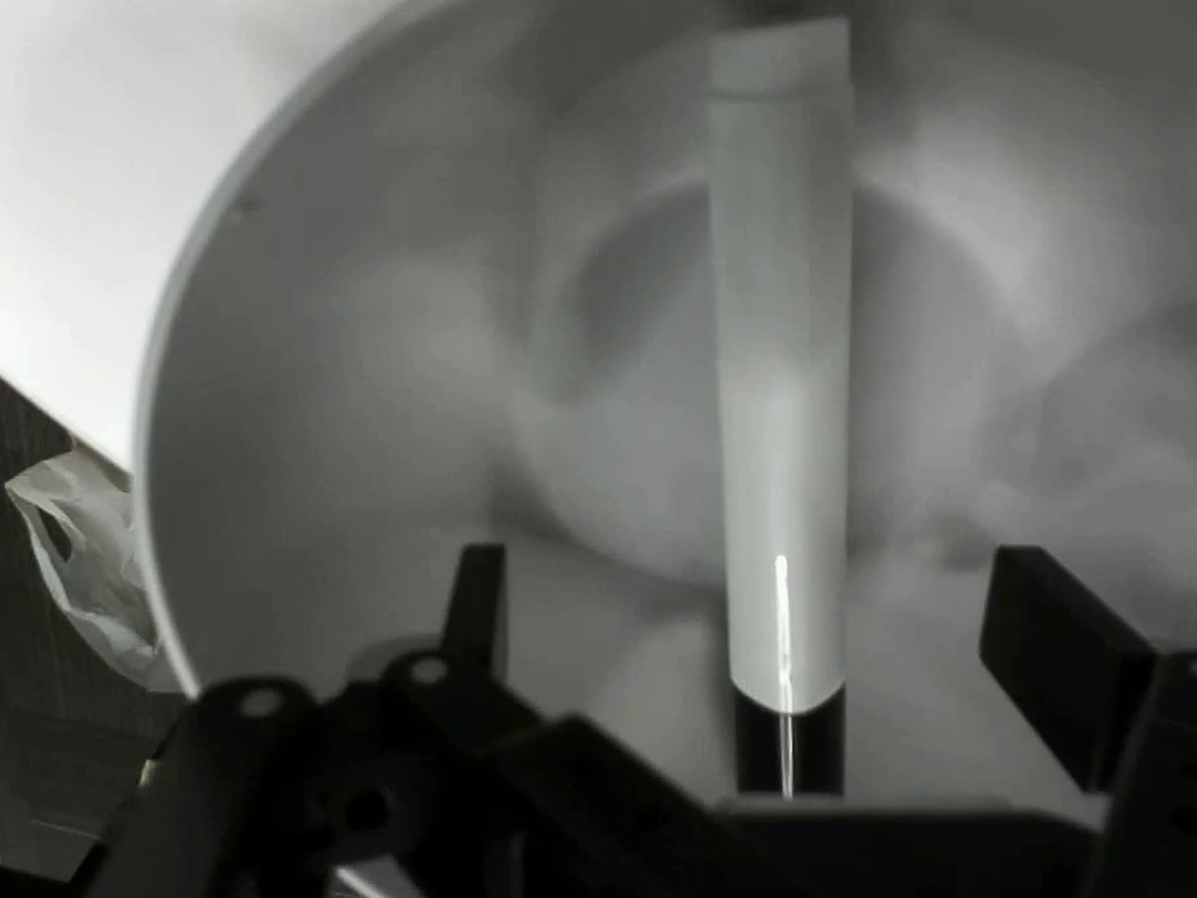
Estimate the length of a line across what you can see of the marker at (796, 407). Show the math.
Actual size ~ 2.1 cm
Endpoints: (719, 408), (848, 407)
Apparent size = sqrt((848 - 719)**2 + (408 - 407)**2) = 129 px
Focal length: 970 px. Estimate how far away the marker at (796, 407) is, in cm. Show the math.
Depth = focal length * actual size / apparent size = 970 * 2.1 / 129 = 15.8 cm
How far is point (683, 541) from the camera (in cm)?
20.0
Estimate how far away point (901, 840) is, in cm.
9.1
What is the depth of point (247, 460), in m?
0.136
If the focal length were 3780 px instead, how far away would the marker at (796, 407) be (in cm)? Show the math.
Depth = focal length * actual size / apparent size = 3780 * 2.1 / 129 = 61.5 cm
